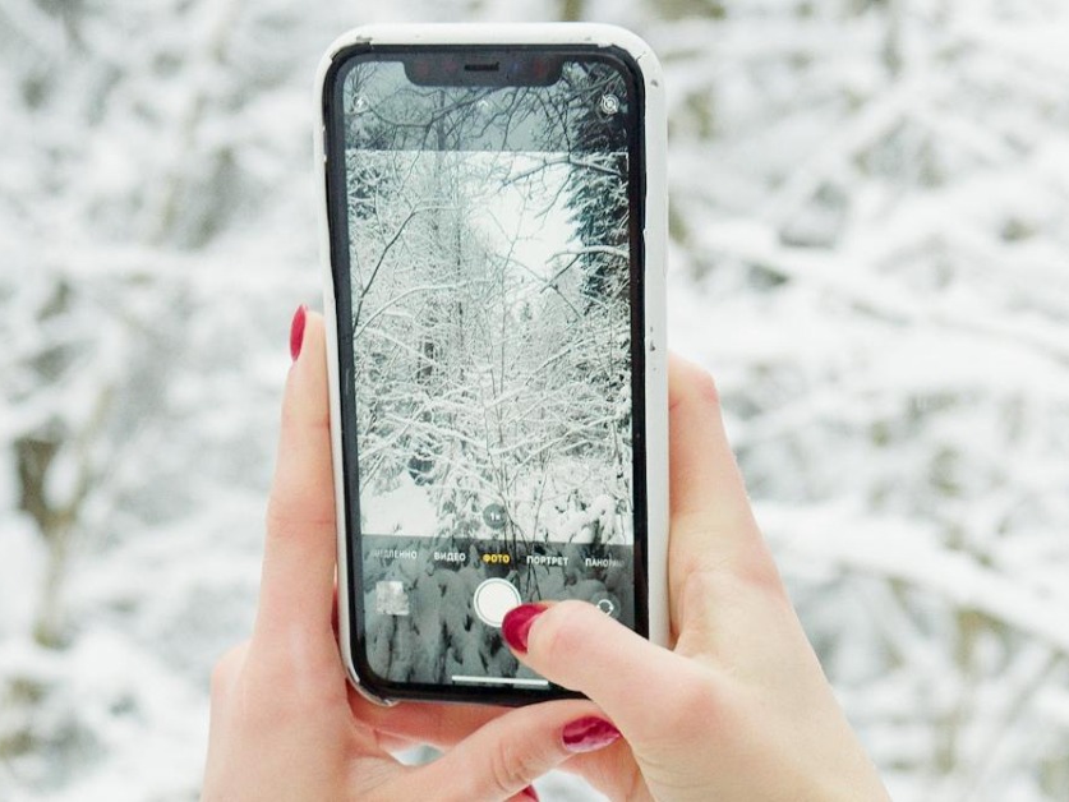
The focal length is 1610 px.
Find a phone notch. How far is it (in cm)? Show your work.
Pixel: (483, 68)
Endpoints: (404, 68), (561, 68)
Apparent span = 561 - 404 = 157 px
Actual span ~ 3.5 cm
Depth = focal length * actual span / apparent span = 1610 * 3.5 / 157 = 35.9 cm
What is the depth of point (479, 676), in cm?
36.9
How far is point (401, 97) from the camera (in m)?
0.36
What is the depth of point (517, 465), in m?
0.37
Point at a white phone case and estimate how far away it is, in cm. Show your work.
Pixel: (649, 281)
Endpoints: (515, 23), (653, 640)
Apparent span = sqrt((653 - 515)**2 + (640 - 23)**2) = 632 px
Actual span ~ 13.9 cm
Depth = focal length * actual span / apparent span = 1610 * 13.9 / 632 = 35.4 cm
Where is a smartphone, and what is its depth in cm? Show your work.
Pixel: (492, 345)
Endpoints: (483, 700), (501, 28)
Apparent span = sqrt((501 - 483)**2 + (700 - 28)**2) = 672 px
Actual span ~ 15.2 cm
Depth = focal length * actual span / apparent span = 1610 * 15.2 / 672 = 36.4 cm
